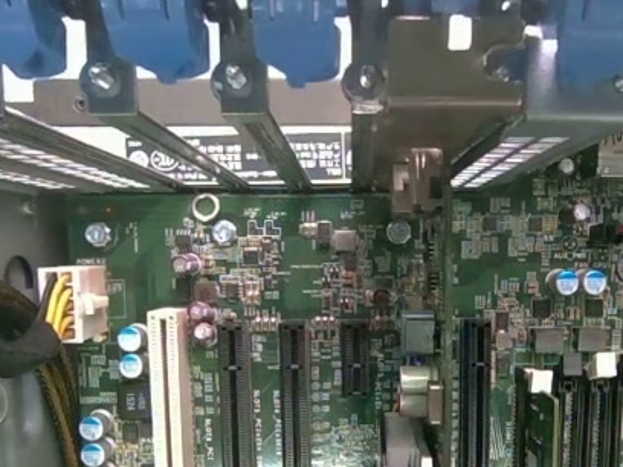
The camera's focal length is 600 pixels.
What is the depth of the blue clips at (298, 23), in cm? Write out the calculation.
Actual size ≈ 1.1 cm
Edges: (253, 26), (334, 22)
Apparent size = √((334 - 253)² + (26 - 22)²) = 81 px
Depth = focal length · actual size / apparent size = 600 · 1.1 / 81 = 8.1 cm
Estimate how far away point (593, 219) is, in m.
0.205
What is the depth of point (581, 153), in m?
0.193
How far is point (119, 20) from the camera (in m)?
0.078
